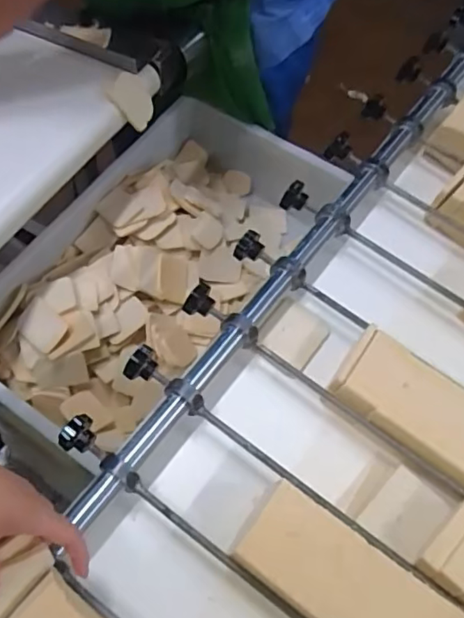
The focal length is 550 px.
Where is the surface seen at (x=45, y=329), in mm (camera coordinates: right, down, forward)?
(-266, 30, 726)

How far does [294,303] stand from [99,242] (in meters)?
0.388

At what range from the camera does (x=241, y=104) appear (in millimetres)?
931

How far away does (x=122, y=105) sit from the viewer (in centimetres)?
74.5

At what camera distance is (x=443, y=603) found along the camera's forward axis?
458mm

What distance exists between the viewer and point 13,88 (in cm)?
74.9

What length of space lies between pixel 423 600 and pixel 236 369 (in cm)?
24.6

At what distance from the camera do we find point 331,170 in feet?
3.205

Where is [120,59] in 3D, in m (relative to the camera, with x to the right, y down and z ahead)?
(-0.169, -0.357, 0.775)

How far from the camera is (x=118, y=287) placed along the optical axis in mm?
793

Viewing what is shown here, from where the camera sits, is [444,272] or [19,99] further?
[19,99]

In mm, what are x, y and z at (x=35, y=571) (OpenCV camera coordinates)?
(-139, 182, 355)

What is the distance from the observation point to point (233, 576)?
473 millimetres

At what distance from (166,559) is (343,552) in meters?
0.146

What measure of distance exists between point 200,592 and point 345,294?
14.71 inches

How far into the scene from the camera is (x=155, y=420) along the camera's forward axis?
483mm

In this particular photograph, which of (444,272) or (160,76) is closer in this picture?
(444,272)

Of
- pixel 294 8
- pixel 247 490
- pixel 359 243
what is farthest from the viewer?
pixel 294 8

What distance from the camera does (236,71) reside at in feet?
2.827

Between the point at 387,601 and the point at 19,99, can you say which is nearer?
the point at 387,601

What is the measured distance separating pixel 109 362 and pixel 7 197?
0.276m

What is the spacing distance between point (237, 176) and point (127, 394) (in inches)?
20.85

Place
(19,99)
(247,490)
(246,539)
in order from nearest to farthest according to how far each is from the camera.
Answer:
(246,539)
(247,490)
(19,99)
